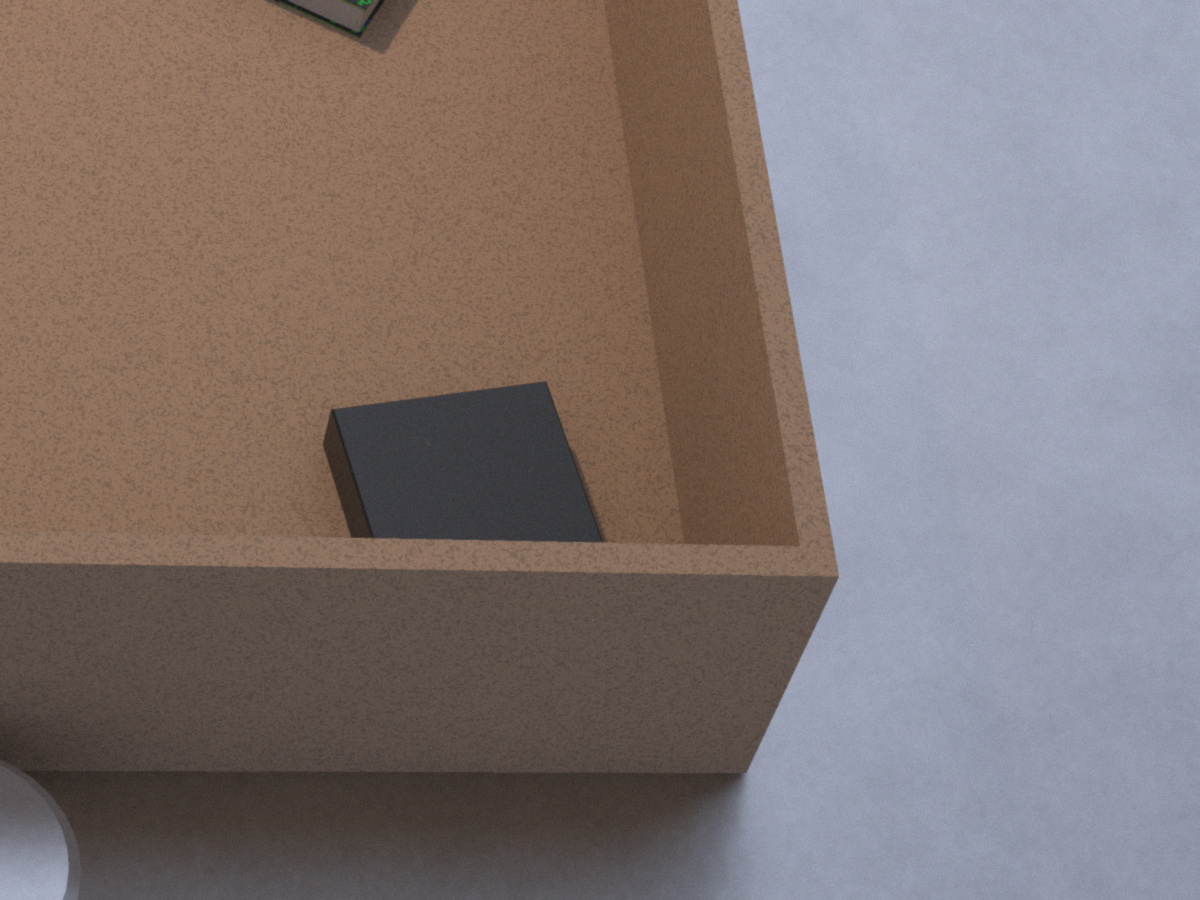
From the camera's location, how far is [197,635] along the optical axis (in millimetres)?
1043

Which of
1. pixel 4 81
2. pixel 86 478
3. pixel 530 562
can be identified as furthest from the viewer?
pixel 4 81

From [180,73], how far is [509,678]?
1.007 ft

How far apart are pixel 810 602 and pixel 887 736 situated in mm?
120

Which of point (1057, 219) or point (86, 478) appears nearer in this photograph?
point (86, 478)

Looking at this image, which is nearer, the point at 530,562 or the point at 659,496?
the point at 530,562

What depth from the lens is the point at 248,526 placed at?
3.820 feet

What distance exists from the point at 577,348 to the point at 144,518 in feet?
0.569

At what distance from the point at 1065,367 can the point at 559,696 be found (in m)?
0.281

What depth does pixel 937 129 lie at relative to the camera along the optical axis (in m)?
1.336

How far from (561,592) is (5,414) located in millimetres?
232

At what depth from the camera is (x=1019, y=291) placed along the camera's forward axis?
1.297 metres

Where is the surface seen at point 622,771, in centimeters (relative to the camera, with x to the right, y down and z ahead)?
(0.7, 10.5, 114.1)

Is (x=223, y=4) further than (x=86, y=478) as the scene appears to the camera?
Yes

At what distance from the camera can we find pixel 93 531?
1.151m

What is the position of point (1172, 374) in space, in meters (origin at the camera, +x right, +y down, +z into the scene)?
(0.212, -0.028, 1.289)

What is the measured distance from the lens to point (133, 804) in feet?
3.606

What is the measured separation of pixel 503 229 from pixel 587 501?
5.33 inches

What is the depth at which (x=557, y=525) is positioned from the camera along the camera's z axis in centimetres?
116.3

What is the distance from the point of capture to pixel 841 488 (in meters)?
1.228

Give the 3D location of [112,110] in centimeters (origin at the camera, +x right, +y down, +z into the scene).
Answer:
(-17.5, -12.2, 125.5)

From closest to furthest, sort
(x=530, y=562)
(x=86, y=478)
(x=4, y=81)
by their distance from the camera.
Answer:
(x=530, y=562) → (x=86, y=478) → (x=4, y=81)

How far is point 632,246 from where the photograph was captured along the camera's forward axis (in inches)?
49.92
